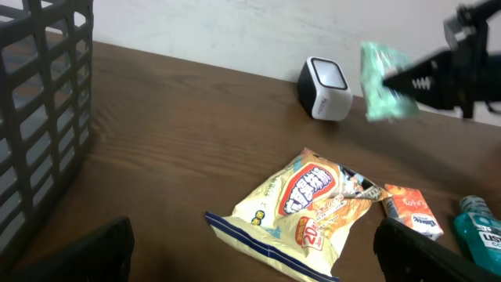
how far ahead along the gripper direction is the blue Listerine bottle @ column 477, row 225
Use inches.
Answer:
6.7
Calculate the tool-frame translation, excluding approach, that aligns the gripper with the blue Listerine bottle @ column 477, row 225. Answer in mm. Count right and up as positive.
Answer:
[+286, -164]
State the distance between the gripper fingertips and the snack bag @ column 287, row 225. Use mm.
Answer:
170
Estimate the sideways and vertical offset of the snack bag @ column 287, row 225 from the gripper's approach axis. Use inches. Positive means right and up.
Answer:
[+1.4, -4.5]
